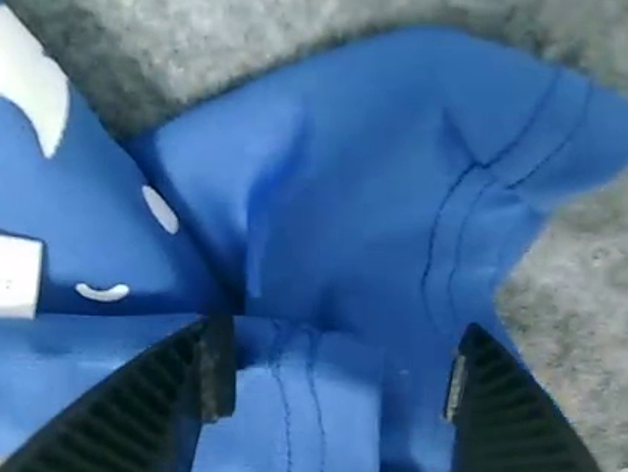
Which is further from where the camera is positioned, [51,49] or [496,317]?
[496,317]

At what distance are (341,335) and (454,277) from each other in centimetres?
3.0

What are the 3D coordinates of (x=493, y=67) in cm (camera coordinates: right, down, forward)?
(3.0, -2.9, 11.5)

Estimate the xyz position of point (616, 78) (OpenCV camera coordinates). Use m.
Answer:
(0.056, -0.029, 0.127)

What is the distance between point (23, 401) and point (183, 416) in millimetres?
47

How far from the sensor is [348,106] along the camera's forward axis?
121 millimetres

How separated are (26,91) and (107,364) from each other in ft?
0.175

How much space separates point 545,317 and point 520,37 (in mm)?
72

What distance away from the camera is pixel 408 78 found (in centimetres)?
11.8

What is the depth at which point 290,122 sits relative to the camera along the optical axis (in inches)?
4.82

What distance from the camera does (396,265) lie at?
0.144m

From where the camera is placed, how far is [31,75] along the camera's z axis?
11.6cm

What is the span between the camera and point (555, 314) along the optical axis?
0.538 feet

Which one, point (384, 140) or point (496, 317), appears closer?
point (384, 140)

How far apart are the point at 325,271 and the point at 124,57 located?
5.9 centimetres

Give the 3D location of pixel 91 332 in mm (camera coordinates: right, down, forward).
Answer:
(-45, 19, 133)

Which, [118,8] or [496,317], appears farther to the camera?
[496,317]

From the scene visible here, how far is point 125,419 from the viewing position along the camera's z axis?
9.9 centimetres

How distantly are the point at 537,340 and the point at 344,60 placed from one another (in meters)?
0.092

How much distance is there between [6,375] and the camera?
0.433ft

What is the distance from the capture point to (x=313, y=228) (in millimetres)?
135
